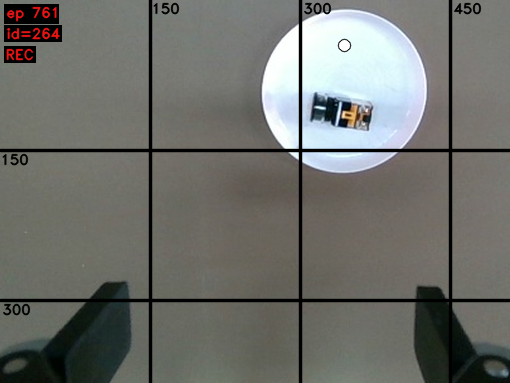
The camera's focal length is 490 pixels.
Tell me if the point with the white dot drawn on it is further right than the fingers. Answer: Yes
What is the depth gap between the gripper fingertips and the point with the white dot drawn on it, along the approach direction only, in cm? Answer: Roughly 39.9 centimetres
